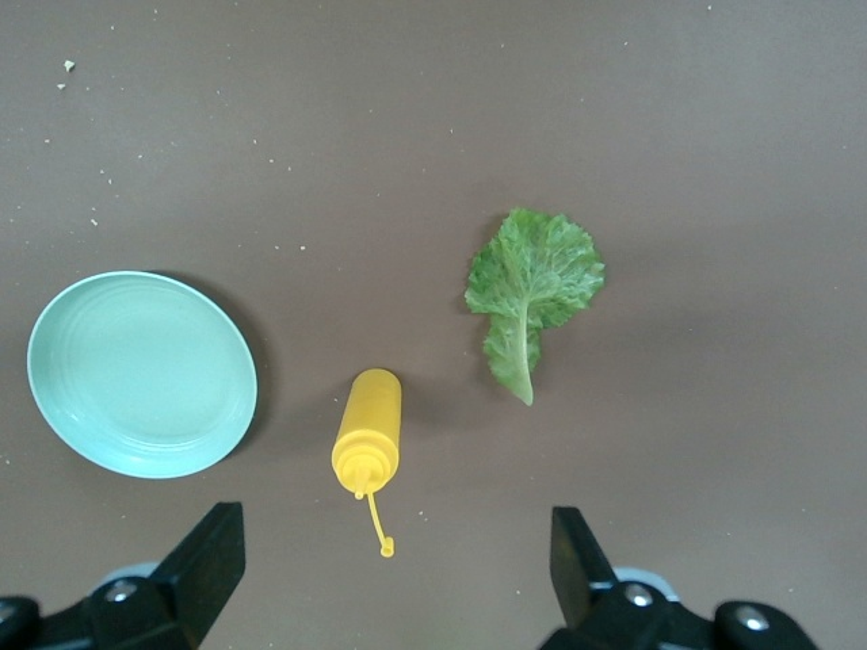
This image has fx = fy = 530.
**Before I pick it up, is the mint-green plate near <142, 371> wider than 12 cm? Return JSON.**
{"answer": true}

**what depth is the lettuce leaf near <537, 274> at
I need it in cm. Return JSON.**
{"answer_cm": 46.3}

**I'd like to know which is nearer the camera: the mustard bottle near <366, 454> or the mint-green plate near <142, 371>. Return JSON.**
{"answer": "mustard bottle"}

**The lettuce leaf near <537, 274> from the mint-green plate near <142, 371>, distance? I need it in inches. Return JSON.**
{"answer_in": 14.7}

